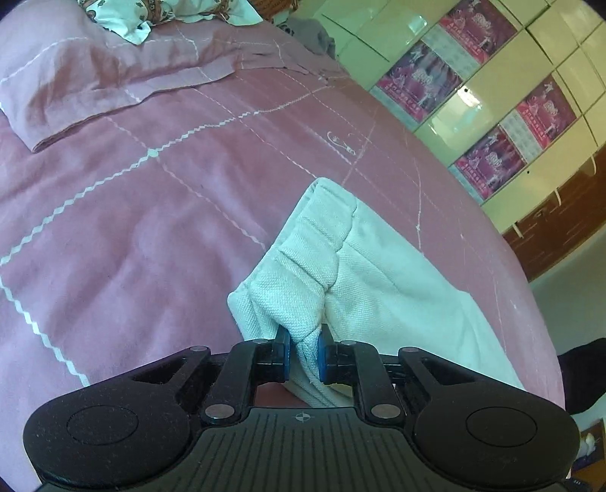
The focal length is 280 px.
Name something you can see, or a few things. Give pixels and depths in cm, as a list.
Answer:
- pink pillow [99,86]: 16.7 cm
- pink bedspread [151,212]: 16.2 cm

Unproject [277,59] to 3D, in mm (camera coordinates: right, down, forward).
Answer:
(-56, -435, 495)

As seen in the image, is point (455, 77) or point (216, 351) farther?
point (455, 77)

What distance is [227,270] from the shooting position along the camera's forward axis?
172mm

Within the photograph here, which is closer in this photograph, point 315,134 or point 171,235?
point 171,235

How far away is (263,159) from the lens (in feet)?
0.90

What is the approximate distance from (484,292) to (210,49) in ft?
2.23

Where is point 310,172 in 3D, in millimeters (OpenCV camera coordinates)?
(8, -103, 319)

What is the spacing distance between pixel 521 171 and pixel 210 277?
225.4 cm

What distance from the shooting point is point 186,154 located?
0.681 feet

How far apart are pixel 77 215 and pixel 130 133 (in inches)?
3.76

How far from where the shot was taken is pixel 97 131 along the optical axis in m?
0.16

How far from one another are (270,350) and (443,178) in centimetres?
99.7

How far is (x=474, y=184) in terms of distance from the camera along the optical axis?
1.74 m

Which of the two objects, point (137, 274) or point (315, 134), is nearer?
point (137, 274)

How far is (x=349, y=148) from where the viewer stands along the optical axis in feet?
1.48

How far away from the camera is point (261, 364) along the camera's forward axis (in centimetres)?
9.6

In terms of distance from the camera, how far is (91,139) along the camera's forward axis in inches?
5.93
